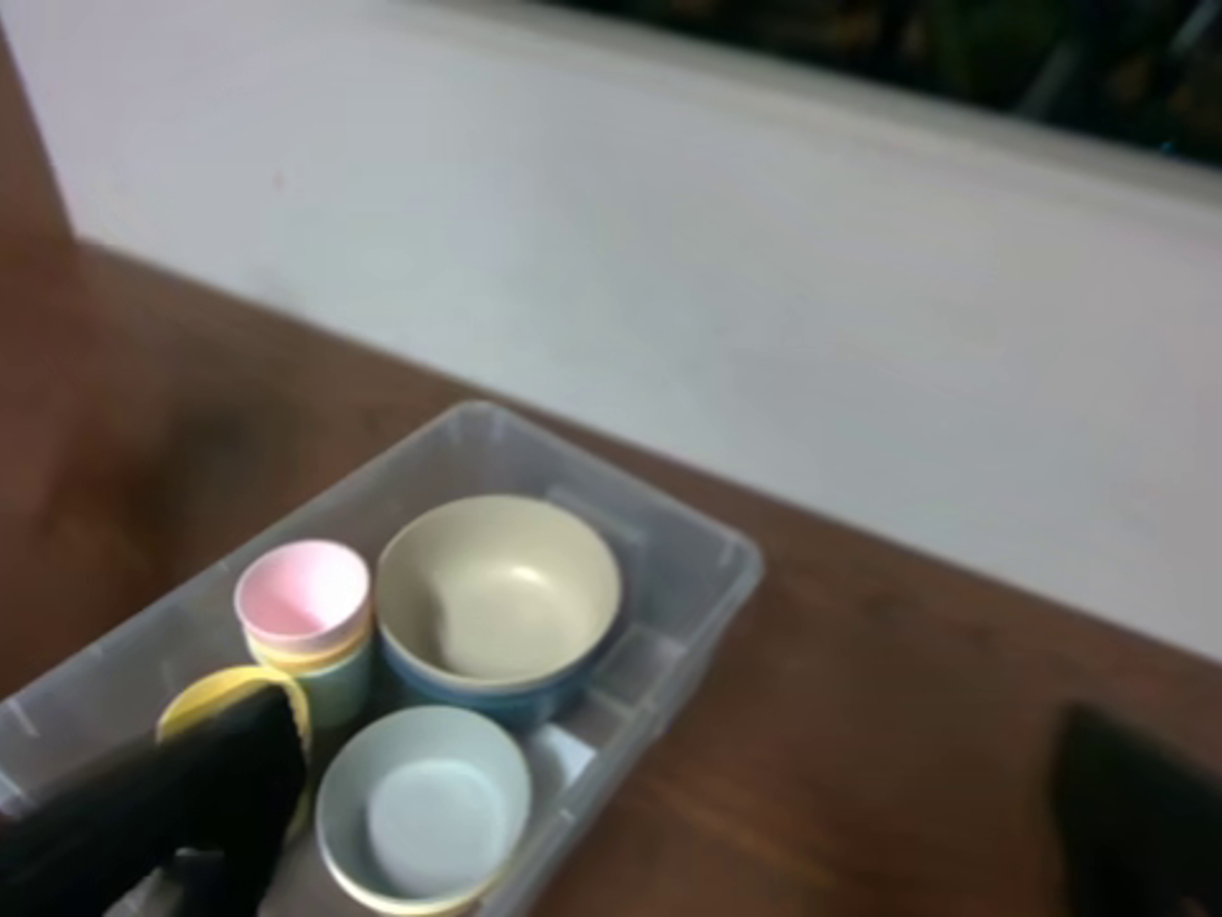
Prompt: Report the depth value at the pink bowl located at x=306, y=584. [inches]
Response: 20.8 in

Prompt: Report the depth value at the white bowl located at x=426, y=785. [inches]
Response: 20.7 in

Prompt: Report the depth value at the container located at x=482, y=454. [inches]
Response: 27.1 in

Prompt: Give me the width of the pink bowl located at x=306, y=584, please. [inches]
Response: 3.0 in

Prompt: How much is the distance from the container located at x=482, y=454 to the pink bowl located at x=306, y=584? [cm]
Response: 19.6 cm

